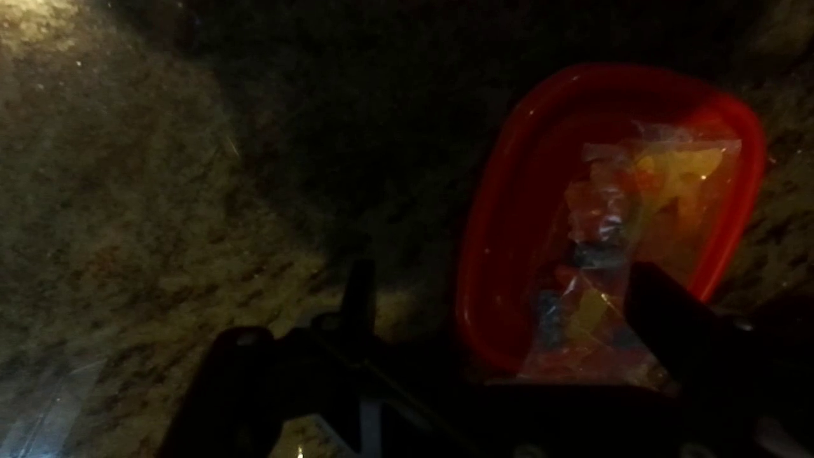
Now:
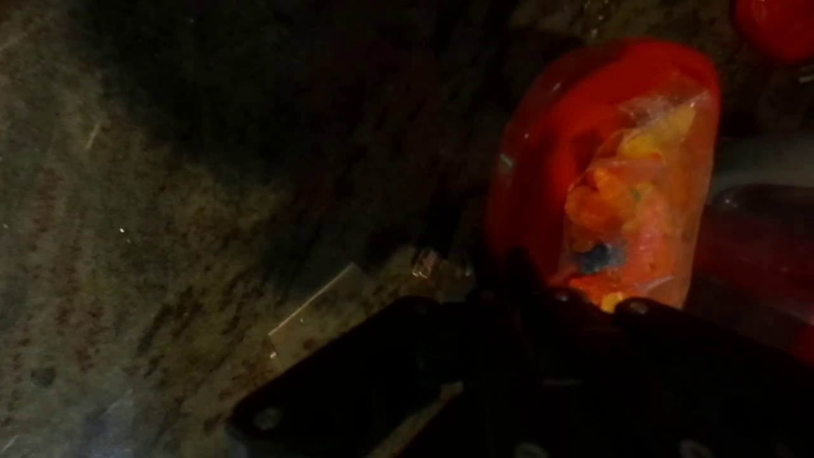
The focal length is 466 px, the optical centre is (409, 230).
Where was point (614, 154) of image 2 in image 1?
moved
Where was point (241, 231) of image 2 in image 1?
[161, 292]
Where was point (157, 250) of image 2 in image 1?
[32, 281]
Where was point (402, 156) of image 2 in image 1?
[416, 267]
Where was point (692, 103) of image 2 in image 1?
moved
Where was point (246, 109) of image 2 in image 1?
[220, 143]
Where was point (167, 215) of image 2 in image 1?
[62, 241]
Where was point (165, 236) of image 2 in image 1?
[50, 267]
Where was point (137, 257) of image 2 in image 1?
[0, 281]
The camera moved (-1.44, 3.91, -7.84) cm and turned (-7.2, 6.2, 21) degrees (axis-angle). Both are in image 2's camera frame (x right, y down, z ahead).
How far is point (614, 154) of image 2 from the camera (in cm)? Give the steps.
In image 1: it moved, so can't triangulate
Estimated depth ≈ 16.9 cm
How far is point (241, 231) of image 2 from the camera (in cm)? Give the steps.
In image 1: (161, 292)
Lens distortion: small
Corrected for the turn = (161, 292) rotated by (7.2, -6.2, -21) degrees = (130, 334)
Parallax in x = 130 - 241 = -111 px
Pixels from centre = 130 - 409 = -279 px
Depth = (focal length × move right - pixels from centre × move ahead) / parallax = (466 × (-1.44) - (-279) × (-7.84)) / (-111) = (-671.04 - 2187.36) / (-111) = -2858.4 / (-111) = 25.8 cm
